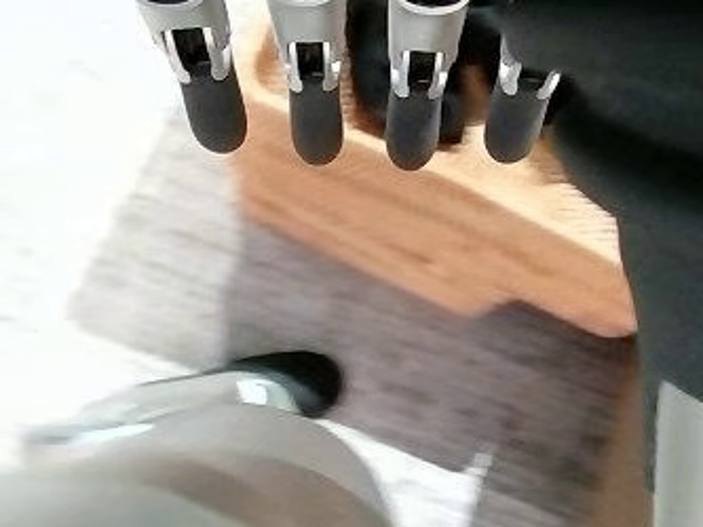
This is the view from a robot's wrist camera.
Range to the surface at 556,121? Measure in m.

Maybe 0.069 metres.

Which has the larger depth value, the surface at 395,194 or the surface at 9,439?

The surface at 9,439 is further away.

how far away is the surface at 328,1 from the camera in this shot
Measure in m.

Estimated at 0.143 metres.

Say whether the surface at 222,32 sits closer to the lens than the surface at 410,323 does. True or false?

true

